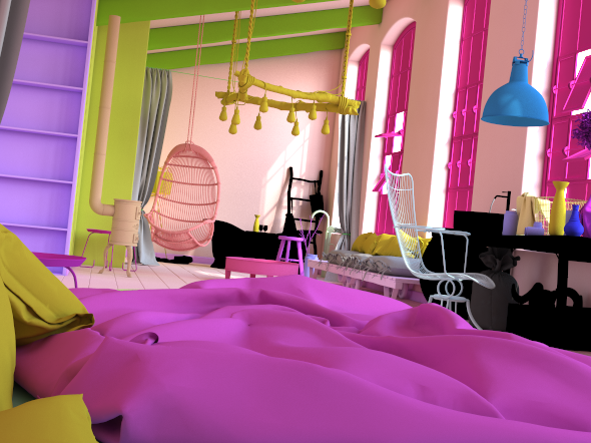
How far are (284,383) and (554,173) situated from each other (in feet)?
22.2

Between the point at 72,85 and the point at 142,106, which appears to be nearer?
the point at 72,85

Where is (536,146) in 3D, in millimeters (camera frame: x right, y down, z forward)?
(2215, -686, 8105)

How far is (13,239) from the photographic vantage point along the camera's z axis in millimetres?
2170

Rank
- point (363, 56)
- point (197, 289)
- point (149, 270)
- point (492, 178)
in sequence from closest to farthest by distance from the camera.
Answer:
point (197, 289)
point (492, 178)
point (149, 270)
point (363, 56)

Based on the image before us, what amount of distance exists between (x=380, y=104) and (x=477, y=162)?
4.02 metres

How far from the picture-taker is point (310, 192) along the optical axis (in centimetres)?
1501

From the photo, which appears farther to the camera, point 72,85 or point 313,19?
point 313,19

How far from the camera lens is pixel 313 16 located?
41.7 feet

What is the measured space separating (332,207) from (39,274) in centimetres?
1254

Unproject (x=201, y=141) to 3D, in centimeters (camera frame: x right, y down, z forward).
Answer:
(-153, -131, 1460)

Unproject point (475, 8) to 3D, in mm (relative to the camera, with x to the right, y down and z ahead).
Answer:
(2065, -2445, 10115)

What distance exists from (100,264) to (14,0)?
6883 mm

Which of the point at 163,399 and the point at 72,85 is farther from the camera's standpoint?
the point at 72,85

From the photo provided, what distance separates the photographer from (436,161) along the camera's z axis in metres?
10.4

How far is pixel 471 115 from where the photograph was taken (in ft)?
32.5

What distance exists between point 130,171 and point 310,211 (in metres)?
4.51

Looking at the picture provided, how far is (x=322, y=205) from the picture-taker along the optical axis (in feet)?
48.6

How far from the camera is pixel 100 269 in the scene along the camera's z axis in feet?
34.5

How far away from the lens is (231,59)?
11.1 m

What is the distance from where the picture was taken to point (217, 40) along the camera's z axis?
12.4 meters

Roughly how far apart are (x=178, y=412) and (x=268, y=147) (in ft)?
44.0

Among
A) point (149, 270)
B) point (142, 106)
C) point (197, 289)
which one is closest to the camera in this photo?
point (197, 289)
